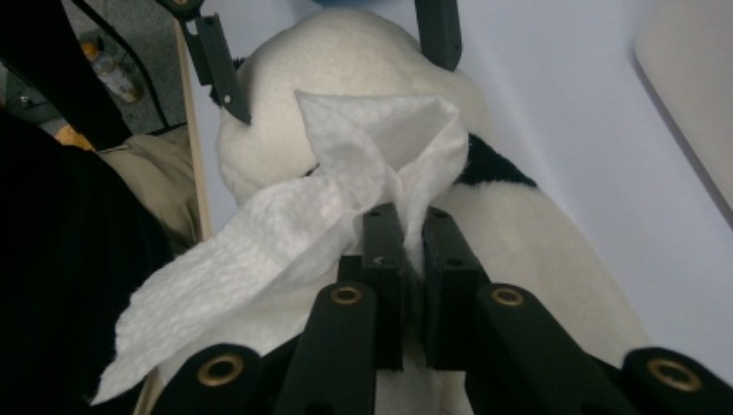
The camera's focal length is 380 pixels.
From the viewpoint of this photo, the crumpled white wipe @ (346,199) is 13 cm away.
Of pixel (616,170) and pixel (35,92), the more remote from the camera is pixel (35,92).
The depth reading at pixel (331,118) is 12 cm.
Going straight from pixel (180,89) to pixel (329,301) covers 133 cm.
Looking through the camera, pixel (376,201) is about 12 cm away.
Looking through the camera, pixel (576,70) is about 28 cm away.
